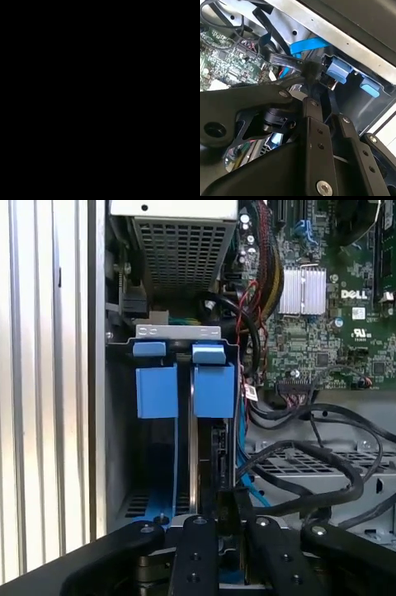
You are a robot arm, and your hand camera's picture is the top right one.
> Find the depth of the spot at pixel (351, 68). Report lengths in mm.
158 mm
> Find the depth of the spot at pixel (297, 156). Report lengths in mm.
83 mm
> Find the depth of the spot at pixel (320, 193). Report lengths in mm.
63 mm
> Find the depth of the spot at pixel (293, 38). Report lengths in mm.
204 mm
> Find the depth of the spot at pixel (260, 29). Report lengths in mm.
292 mm
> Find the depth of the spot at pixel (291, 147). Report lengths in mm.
87 mm
